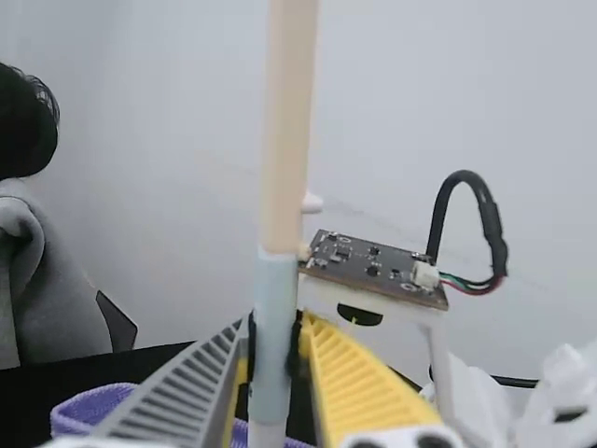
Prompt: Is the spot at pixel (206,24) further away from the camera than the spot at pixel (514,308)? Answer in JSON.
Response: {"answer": true}

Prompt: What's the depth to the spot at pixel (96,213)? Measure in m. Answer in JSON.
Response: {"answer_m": 1.345}

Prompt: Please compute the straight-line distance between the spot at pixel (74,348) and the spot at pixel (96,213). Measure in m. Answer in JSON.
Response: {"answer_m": 0.882}

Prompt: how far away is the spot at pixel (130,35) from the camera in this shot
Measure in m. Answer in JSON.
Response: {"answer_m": 1.207}

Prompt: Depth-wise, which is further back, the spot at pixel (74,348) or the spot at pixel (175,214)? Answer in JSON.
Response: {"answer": "spot at pixel (175,214)"}

